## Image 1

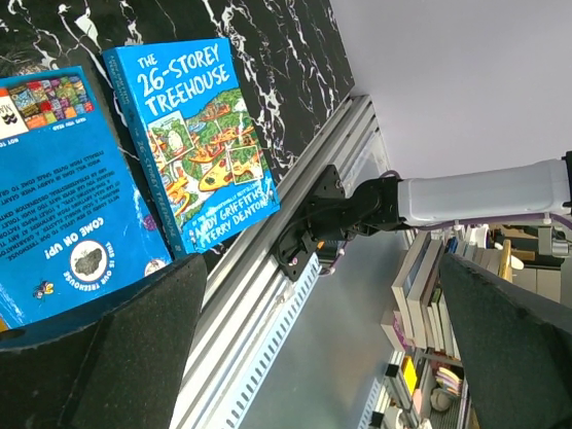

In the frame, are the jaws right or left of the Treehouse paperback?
right
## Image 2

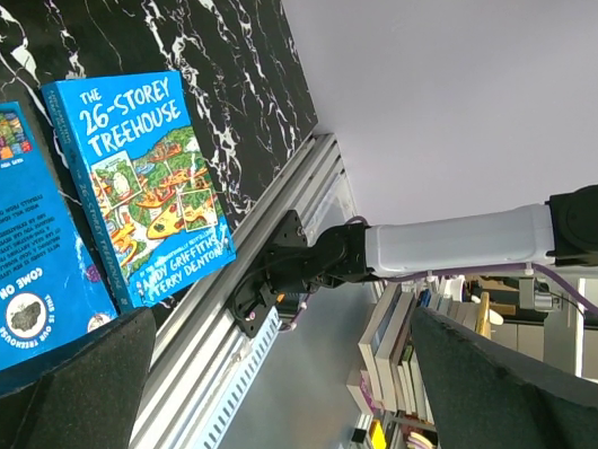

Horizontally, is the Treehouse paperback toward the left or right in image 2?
left
